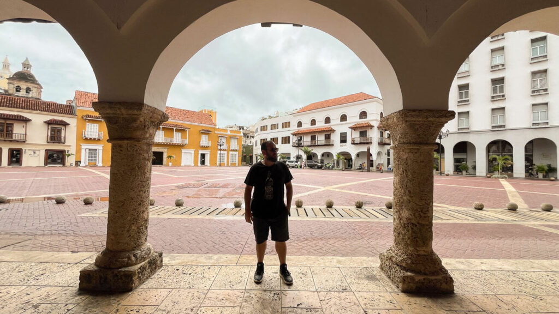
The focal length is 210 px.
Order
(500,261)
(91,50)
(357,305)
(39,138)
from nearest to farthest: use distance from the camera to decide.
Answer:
(357,305), (91,50), (500,261), (39,138)

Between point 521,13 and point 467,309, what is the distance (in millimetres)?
3545

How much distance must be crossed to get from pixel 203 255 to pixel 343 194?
7.62 m

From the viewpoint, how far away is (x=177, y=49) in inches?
114

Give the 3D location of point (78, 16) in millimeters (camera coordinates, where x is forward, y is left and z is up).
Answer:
(2615, 2468, 1736)

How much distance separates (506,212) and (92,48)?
10.4 metres

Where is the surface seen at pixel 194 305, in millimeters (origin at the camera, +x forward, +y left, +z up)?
(2141, 855, -1498)

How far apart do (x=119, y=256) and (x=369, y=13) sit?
4.26 m

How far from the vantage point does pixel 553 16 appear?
299 cm

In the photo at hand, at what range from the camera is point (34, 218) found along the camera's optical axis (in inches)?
207

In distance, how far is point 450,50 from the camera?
2.67 metres

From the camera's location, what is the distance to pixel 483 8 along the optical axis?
263cm

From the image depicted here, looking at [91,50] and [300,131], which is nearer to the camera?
[91,50]

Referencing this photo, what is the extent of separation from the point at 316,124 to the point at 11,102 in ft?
134

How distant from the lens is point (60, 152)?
1066 inches

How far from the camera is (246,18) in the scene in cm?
315

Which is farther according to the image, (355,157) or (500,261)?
(355,157)

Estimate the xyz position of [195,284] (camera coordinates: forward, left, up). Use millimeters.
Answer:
(2484, 979, -1489)

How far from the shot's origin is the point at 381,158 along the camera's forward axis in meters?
32.1

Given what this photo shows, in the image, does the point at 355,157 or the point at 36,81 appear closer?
the point at 355,157

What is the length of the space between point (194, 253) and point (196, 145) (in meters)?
37.2

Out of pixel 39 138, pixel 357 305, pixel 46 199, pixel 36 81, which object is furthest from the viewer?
pixel 36 81

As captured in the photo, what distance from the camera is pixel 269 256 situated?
336 cm
